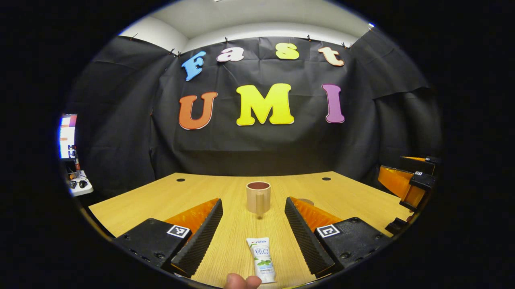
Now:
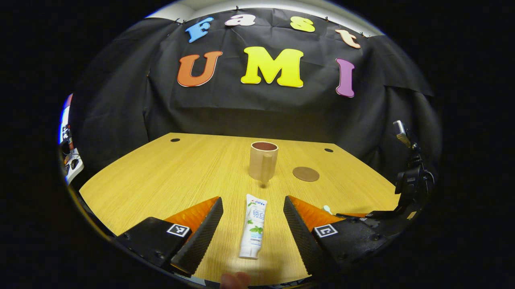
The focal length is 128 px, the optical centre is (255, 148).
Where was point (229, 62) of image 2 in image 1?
[225, 103]
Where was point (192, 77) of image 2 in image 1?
[192, 119]
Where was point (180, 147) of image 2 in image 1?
[186, 186]
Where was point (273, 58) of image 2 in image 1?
[264, 96]
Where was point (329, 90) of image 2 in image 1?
[320, 120]
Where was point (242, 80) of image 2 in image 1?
[237, 122]
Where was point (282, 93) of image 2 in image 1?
[275, 132]
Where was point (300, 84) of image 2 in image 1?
[291, 120]
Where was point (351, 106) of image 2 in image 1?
[344, 130]
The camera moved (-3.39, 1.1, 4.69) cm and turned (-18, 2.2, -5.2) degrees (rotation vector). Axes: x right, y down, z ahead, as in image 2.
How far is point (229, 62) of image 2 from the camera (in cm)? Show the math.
Same point in image 1: (225, 103)
Lens distortion: too large to triangulate
Estimated depth ≈ 54.7 cm
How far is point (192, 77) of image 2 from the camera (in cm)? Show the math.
Same point in image 1: (192, 119)
Lens distortion: too large to triangulate
Estimated depth ≈ 56.8 cm
